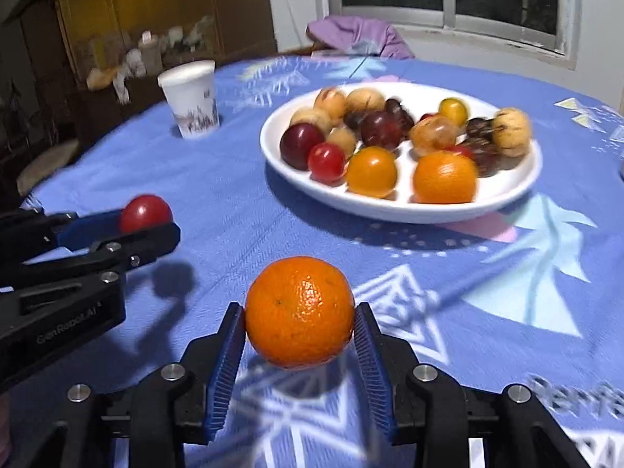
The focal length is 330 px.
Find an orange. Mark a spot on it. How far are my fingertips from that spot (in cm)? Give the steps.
Where the fingertips would meet: pixel (303, 318), depth: about 12.9 cm
Orange: pixel (299, 303), depth: about 11.1 cm
Ahead = object depth - fingertip depth = 11.1 - 12.9 = -1.8 cm
Right of the fingertips: about -0.1 cm
Down from the fingertips: about -1.1 cm
Distance = sqrt(ahead^2 + right^2 + down^2) = sqrt((-1.8)^2 + (-0.1)^2 + (-1.1)^2) = 2.1 cm
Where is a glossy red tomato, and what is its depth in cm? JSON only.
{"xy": [147, 210], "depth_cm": 16.1}
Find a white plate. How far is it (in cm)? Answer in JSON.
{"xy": [502, 196], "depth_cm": 17.9}
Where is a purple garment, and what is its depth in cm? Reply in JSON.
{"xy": [349, 34], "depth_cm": 101.7}
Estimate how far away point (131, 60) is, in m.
1.153
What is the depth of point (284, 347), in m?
0.108
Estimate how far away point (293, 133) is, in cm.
25.7
